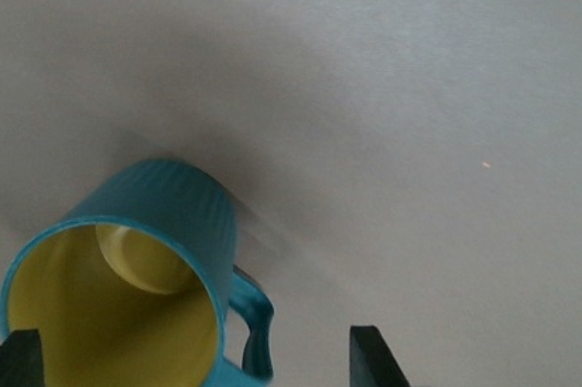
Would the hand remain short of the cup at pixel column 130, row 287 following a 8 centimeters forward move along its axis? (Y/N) Y
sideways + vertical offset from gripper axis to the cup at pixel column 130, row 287 Shift 42 millimeters left and 32 millimeters down.
